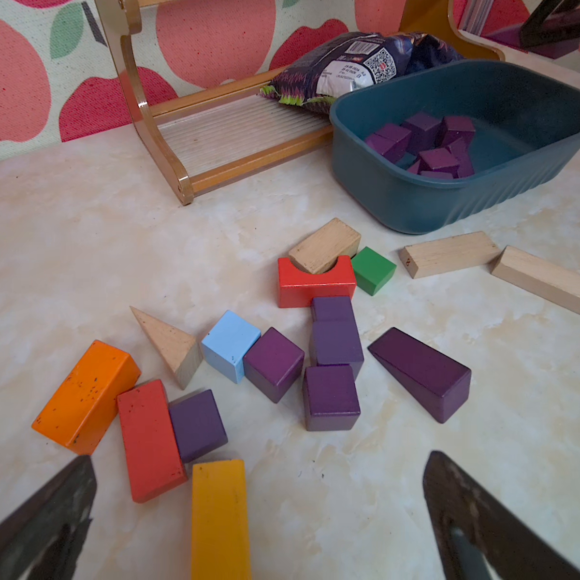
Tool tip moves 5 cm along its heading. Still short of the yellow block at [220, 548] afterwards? No.
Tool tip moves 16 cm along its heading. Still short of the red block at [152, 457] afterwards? No.
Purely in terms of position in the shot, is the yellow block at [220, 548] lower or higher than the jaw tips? Lower.
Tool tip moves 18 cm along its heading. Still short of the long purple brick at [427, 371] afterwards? No.
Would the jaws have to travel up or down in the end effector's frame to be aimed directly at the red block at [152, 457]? Down.
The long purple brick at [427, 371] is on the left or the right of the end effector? Right.
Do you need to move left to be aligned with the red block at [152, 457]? Yes.
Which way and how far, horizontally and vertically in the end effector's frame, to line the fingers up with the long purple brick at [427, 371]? Right: 11.3 cm; down: 5.6 cm.
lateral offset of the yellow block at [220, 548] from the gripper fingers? Left: 1.7 cm.
